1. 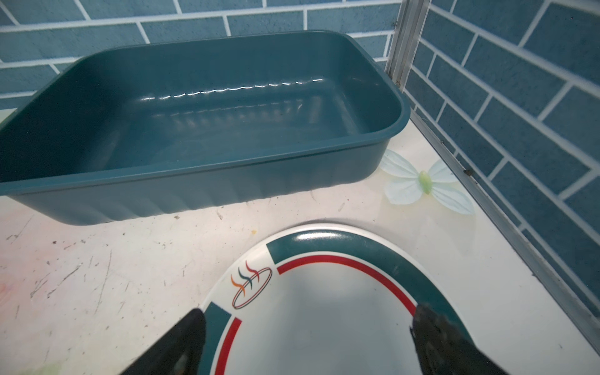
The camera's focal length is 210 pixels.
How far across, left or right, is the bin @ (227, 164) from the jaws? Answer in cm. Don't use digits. five centimetres left
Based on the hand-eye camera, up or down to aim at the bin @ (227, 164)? up
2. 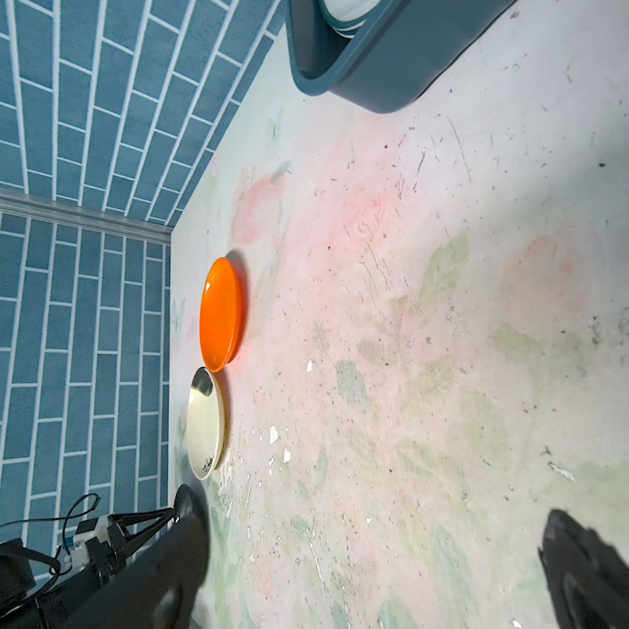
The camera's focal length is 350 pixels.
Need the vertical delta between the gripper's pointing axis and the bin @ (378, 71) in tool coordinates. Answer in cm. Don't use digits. twelve centimetres up
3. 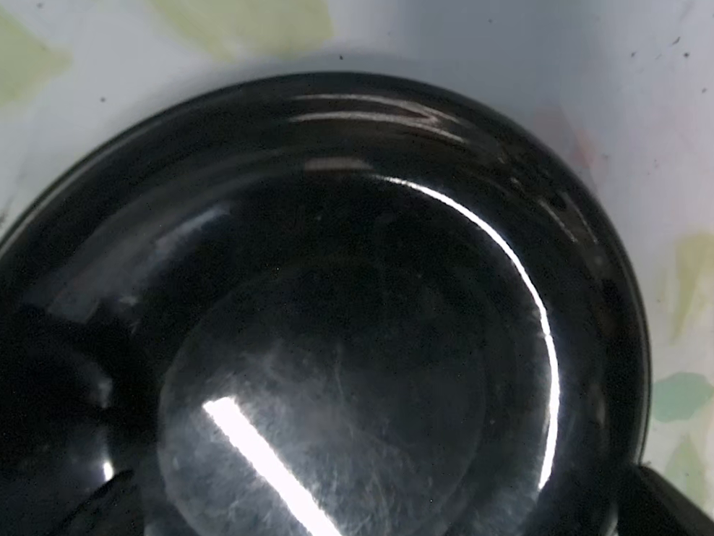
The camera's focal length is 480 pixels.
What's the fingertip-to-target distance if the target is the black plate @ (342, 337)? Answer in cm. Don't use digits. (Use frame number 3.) three centimetres
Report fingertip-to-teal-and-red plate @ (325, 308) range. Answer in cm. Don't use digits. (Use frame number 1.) seven centimetres
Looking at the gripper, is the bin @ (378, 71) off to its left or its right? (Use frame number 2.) right
